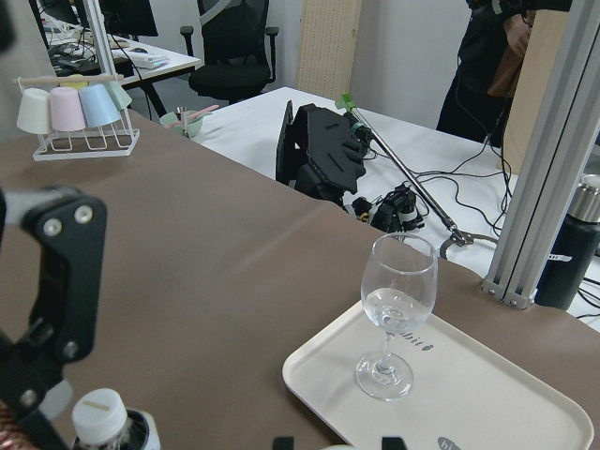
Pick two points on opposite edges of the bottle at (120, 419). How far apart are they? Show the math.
Physical size ≈ 5.3 cm
Opposite edges: (72, 419), (152, 419)
Apparent size = 152 − 72 = 80 px
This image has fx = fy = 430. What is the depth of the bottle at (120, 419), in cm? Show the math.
Depth = focal length × physical size ÷ apparent size = 430 × 5.3 ÷ 80 = 28.5 cm
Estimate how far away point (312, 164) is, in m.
0.928
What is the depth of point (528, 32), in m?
1.195
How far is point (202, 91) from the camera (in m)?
2.885
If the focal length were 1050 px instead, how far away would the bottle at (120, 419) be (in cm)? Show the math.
Depth = focal length × physical size ÷ apparent size = 1050 × 5.3 ÷ 80 = 69.6 cm
